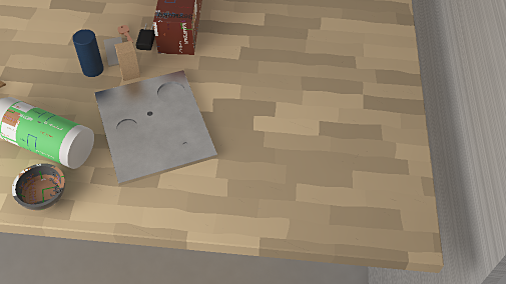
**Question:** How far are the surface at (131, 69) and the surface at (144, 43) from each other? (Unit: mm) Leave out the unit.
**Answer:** 74

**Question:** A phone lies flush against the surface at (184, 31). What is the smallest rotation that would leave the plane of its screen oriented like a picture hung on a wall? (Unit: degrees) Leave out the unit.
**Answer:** 0

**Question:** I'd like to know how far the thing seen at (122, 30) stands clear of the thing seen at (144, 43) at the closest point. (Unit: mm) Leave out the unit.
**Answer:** 10

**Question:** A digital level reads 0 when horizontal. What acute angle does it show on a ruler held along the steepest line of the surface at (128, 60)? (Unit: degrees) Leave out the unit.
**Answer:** 90

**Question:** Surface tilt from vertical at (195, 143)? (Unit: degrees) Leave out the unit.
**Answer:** 90

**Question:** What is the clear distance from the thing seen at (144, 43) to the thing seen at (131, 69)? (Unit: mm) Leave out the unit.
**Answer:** 43

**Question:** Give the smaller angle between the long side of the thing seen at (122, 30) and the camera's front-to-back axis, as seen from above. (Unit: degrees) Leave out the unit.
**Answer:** 30

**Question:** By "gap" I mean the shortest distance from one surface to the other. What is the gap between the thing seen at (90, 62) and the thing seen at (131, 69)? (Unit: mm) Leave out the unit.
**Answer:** 31

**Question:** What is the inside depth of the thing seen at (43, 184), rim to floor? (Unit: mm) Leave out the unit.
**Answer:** 23

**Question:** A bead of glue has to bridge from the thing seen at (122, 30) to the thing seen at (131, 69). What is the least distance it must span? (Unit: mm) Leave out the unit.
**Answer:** 61

